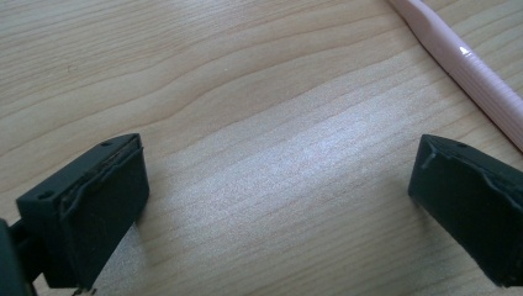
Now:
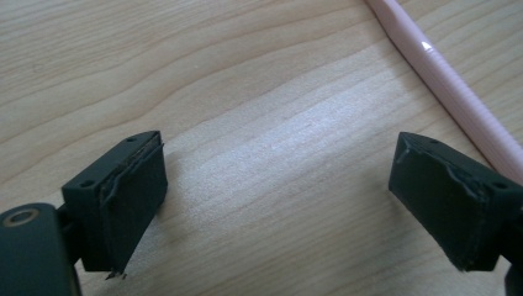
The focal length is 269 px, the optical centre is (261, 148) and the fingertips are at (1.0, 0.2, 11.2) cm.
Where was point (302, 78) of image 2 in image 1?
[334, 82]
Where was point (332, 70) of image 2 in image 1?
[364, 75]
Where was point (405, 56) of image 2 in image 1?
[439, 62]
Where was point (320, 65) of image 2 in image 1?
[351, 70]
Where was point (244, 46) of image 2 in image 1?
[274, 50]
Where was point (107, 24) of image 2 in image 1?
[141, 28]
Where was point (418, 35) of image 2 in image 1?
[454, 39]
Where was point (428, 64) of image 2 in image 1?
[466, 69]
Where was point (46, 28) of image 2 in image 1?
[82, 32]
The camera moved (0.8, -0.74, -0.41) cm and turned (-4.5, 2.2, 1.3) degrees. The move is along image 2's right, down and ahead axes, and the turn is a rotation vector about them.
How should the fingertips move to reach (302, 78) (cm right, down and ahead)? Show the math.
In image 1: (334, 82)
Lens distortion: small
Without the rotation = (334, 82) rotated by (4.5, -2.2, -1.3) degrees = (323, 58)
Shift in x = 323 - 302 = 21 px
Pixels from centre = 323 - 261 = 62 px
Depth = (focal length * move right - pixels from centre * move ahead) / shift = (269 * 0.8 - 62 * (-0.41)) / 21 = (215.2 - (-25.42)) / 21 = 240.62 / 21 = 11.5 cm
Right of the camera = (x - centre x) * depth / focal length = (302 - 261) * 11.5 / 269 = 1.8 cm
Down from the camera = (y - centre y) * depth / focal length = (78 - 148) * 11.5 / 269 = -3.0 cm
Offset = (right, down, depth) - fingertips = (1.8, -3.0, 11.5) - (1.0, 0.2, 11.2) = (0.8, -3.2, 0.3) cm
Between the fingers? no
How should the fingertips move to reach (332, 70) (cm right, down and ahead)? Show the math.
In image 1: (364, 75)
Lens distortion: small
Without the rotation = (364, 75) rotated by (4.5, -2.2, -1.3) degrees = (353, 51)
Shift in x = 353 - 332 = 21 px
Pixels from centre = 353 - 261 = 92 px
Depth = (focal length * move right - pixels from centre * move ahead) / shift = (269 * 0.8 - 92 * (-0.41)) / 21 = (215.2 - (-37.72)) / 21 = 252.92 / 21 = 12.0 cm
Right of the camera = (x - centre x) * depth / focal length = (332 - 261) * 12.0 / 269 = 3.2 cm
Down from the camera = (y - centre y) * depth / focal length = (70 - 148) * 12.0 / 269 = -3.5 cm
Offset = (right, down, depth) - fingertips = (3.2, -3.5, 12.0) - (1.0, 0.2, 11.2) = (2.2, -3.7, 0.8) cm
Between the fingers? no
